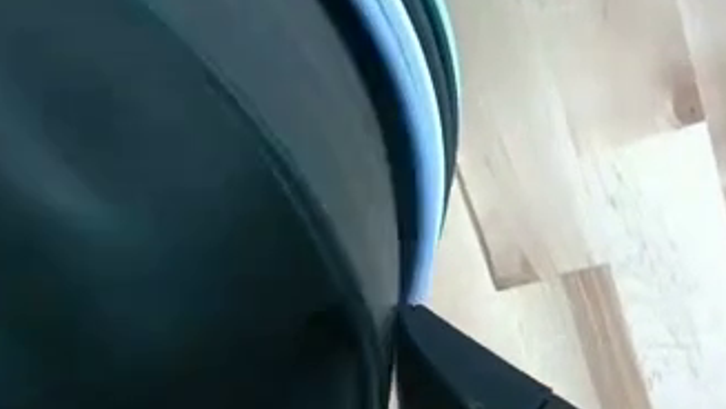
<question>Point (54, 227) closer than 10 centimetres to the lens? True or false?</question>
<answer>False</answer>
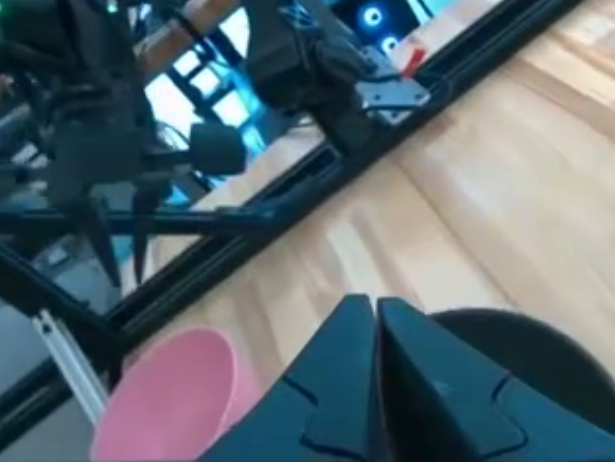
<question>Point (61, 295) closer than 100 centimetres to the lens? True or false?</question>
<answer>True</answer>
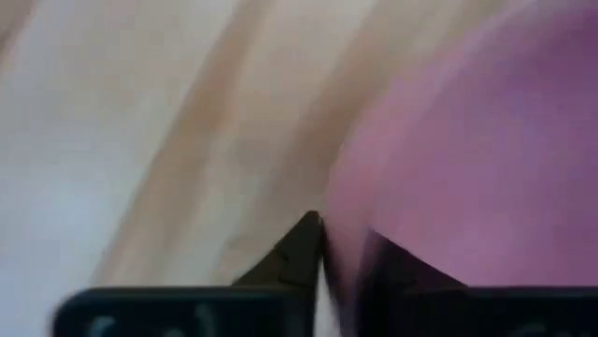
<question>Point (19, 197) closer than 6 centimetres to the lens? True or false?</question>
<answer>False</answer>
